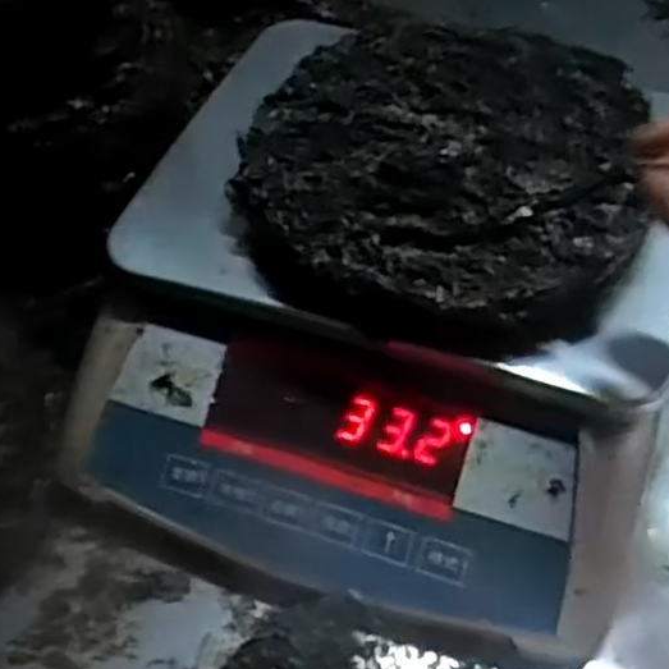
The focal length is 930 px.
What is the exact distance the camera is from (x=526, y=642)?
1.434ft

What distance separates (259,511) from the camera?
47.4 cm

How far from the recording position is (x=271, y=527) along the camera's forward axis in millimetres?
470

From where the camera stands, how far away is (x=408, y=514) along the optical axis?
17.88 inches

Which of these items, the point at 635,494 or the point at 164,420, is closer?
the point at 635,494

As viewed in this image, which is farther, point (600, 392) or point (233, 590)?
point (233, 590)

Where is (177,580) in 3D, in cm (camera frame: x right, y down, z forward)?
(-8.3, 12.9, 48.6)

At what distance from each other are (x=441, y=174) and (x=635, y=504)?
0.599 feet

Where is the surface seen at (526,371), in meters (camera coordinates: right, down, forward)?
(0.092, 0.018, 0.444)

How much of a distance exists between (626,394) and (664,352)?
0.027 metres

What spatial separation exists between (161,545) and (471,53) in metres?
0.318

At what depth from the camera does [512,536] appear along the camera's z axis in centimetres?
43.9

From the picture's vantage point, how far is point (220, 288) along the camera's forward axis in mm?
482

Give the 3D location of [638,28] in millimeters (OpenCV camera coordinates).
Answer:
(245, -245, 758)

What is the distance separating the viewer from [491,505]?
443 mm

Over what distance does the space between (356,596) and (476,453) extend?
9.2 centimetres

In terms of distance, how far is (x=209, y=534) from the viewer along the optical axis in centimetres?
47.7

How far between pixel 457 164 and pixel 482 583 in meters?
0.201

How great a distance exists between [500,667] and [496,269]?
191mm

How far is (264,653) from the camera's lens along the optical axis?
0.440 metres
